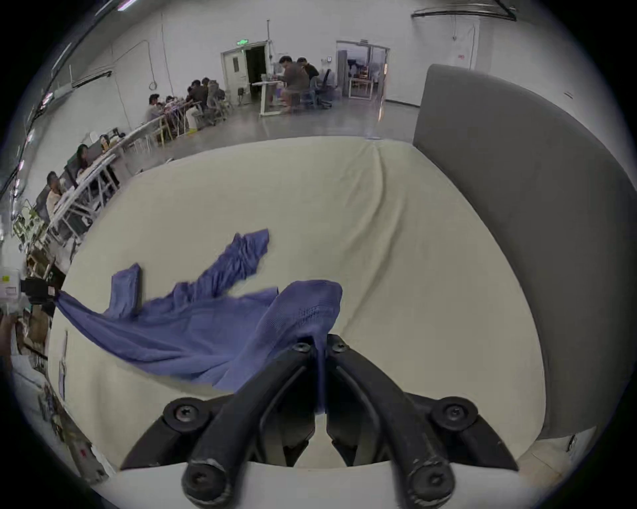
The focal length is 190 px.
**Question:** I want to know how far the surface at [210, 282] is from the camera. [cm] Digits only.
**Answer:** 36.2

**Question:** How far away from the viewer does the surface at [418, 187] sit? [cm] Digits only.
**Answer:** 59.0

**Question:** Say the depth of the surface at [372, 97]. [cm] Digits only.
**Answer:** 475.5

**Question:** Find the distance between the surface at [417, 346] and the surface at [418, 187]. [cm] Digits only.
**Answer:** 53.7

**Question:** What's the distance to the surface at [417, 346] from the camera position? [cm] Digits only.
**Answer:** 29.3

